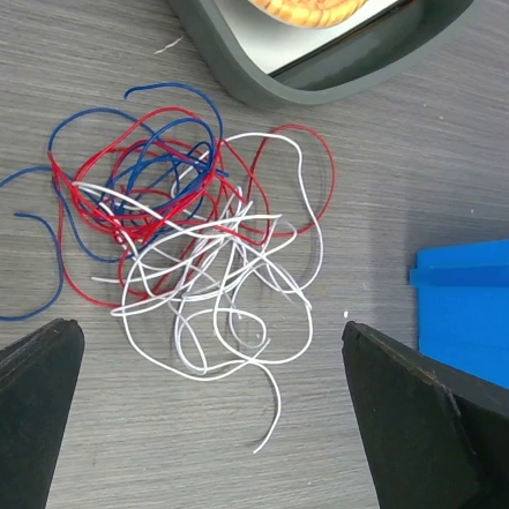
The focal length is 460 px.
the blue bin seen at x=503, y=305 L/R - right
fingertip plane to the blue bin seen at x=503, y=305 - 10 centimeters
